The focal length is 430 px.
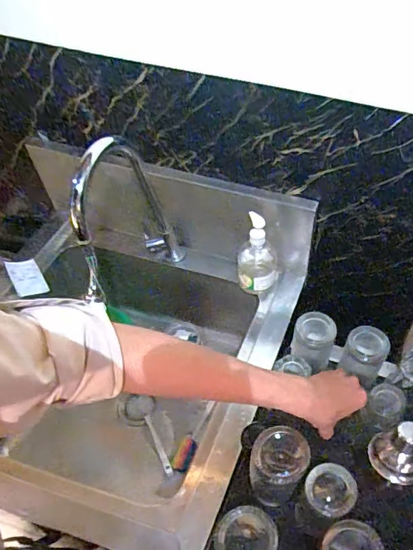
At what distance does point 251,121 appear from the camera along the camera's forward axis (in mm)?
770

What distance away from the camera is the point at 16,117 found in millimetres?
938

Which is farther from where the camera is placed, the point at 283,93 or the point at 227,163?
the point at 227,163

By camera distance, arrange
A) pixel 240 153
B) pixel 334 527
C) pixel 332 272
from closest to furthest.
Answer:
pixel 334 527 → pixel 240 153 → pixel 332 272

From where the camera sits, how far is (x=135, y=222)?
0.95 m

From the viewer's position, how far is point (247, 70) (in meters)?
0.70

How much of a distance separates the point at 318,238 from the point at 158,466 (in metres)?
0.61

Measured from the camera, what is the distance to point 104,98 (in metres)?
0.83

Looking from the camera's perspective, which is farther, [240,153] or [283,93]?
[240,153]

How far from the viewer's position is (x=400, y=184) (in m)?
0.72

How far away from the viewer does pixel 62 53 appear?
0.78 metres

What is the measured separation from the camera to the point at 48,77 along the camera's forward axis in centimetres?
83.0

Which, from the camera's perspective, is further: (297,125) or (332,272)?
(332,272)

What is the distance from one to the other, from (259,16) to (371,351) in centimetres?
47.9

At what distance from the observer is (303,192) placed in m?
0.82

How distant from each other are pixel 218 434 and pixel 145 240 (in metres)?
0.46

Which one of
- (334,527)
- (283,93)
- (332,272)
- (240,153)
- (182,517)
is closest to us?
(334,527)

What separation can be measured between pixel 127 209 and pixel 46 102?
0.22 m

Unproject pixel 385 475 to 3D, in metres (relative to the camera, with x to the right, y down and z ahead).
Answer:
(0.246, 0.276, 0.525)

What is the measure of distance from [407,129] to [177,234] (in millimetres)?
494

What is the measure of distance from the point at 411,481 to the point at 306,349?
0.821 ft

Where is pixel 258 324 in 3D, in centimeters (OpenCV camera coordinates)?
(11.6, 10.9, 90.9)

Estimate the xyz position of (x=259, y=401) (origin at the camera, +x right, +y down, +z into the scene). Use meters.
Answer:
(0.061, 0.145, 0.464)
